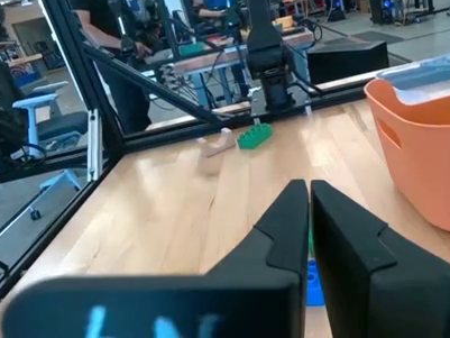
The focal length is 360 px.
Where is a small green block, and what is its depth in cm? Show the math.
Pixel: (258, 134)
Edges: (239, 147), (269, 125)
Size in pixels = sqrt((269 - 239)**2 + (147 - 125)**2) = 37 px
Physical size ~ 6.9 cm
Distance from the camera = focal length * physical size / size in pixels = 360 * 6.9 / 37 = 67.1 cm
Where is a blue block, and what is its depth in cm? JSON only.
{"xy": [313, 302], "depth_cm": 29.2}
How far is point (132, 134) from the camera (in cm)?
79.3
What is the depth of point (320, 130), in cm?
63.2
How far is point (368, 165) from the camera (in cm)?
48.1
